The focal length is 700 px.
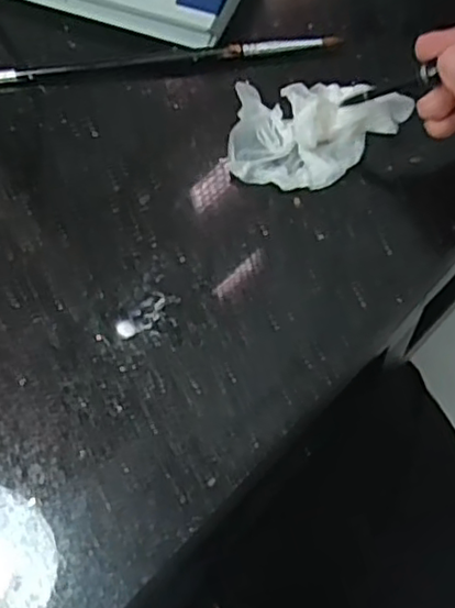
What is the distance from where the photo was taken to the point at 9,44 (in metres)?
0.369

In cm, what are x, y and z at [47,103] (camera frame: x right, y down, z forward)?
(-8.7, -9.7, 35.1)

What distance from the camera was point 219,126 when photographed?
0.334 meters

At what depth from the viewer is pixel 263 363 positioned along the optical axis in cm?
28.6

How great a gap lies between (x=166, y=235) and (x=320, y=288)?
7.3 centimetres

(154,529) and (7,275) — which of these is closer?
(154,529)

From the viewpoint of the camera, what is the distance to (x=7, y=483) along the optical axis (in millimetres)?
275

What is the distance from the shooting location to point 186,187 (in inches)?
12.70

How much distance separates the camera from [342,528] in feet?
1.413

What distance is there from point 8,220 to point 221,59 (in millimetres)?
128

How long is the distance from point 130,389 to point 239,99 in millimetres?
148

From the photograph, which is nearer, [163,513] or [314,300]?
[163,513]

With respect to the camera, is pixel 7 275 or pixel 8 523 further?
pixel 7 275

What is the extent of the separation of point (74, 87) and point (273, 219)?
12.4cm

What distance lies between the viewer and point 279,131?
32.6 centimetres

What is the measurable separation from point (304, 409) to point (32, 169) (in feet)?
0.561

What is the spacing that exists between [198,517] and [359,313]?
0.347 feet

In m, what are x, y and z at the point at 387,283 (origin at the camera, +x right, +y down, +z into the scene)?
(0.068, -0.009, 0.296)

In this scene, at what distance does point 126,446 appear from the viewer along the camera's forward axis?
27.7 cm

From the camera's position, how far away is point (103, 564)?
0.258 meters

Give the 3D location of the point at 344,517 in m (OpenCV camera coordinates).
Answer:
(0.074, 0.134, 0.432)
